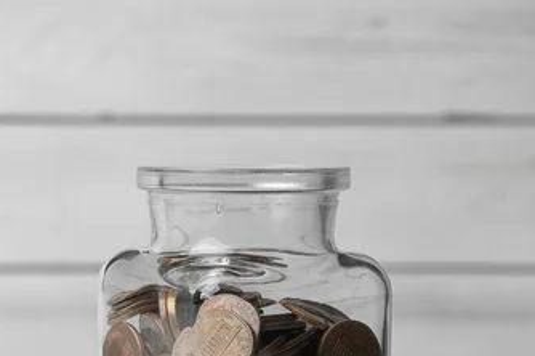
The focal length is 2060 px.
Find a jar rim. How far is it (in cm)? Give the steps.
Location: (244, 178)
Edges: (138, 177), (349, 178)
Apparent size = sqrt((349 - 138)^2 + (178 - 177)^2) = 211 px
Actual size ≈ 5.0 cm
Distance from the camera = focal length * actual size / apparent size = 2060 * 5.0 / 211 = 48.8 cm
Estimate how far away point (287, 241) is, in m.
0.500
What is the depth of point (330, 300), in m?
0.492
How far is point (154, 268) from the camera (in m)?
0.502
